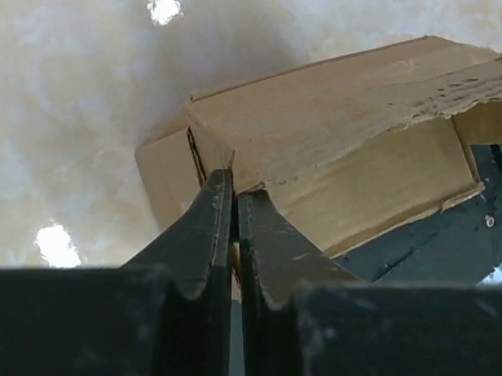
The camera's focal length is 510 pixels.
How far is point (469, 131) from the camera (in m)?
0.19
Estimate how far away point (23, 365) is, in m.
0.03
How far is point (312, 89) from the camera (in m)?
0.16
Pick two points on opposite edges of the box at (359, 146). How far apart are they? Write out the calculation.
Physical size ≈ 6.6 cm
Endpoints: (335, 59), (383, 233)
Apparent size = √((383 − 335)² + (233 − 59)²) = 180 px
